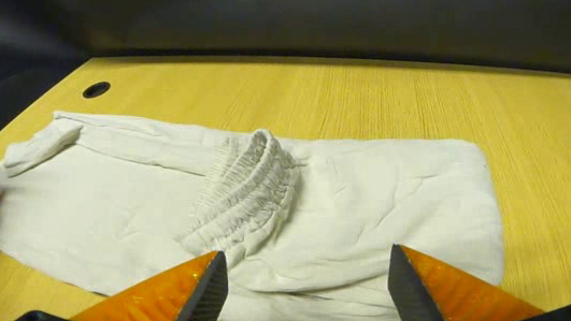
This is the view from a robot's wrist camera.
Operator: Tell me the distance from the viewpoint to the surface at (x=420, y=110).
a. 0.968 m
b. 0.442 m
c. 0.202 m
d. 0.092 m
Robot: b
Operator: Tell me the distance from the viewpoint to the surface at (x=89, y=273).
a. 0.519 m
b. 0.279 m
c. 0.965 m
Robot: b
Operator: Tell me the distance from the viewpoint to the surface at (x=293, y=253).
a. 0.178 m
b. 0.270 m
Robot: b
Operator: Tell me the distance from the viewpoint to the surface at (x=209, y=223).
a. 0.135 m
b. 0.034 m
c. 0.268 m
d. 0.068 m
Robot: c
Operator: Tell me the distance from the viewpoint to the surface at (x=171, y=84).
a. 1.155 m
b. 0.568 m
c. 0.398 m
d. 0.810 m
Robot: b
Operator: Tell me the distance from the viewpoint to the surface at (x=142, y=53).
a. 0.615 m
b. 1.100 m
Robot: a
